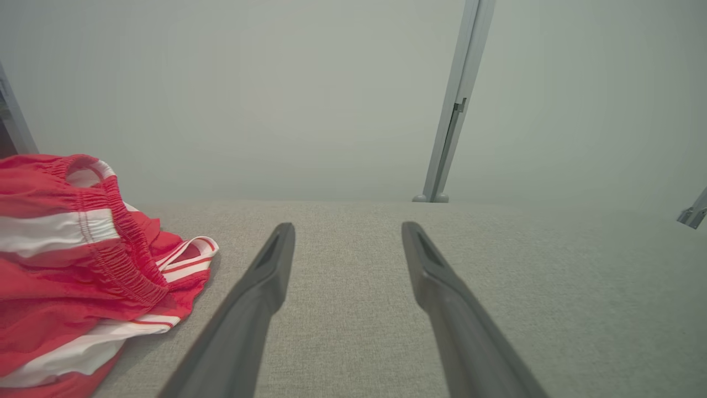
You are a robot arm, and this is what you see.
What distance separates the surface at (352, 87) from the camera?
Relative to the camera, the surface at (352, 87) sits at a depth of 615 mm.
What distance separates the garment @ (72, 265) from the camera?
Relative to the camera, the garment @ (72, 265) sits at a depth of 173 mm.
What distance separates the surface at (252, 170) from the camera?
Relative to the camera, the surface at (252, 170) sits at a depth of 689 mm.
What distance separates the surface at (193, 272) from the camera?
Relative to the camera, the surface at (193, 272) sits at a depth of 251 mm.
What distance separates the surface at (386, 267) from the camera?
Relative to the camera, the surface at (386, 267) sits at a depth of 298 mm.
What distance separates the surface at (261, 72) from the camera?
Relative to the camera, the surface at (261, 72) sits at a depth of 580 mm.
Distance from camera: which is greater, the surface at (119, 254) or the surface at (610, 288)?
For the surface at (119, 254) versus the surface at (610, 288), the deeper object is the surface at (610, 288).
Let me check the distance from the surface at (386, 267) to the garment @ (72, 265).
As the crow flies, the surface at (386, 267) to the garment @ (72, 265) is 259 mm.
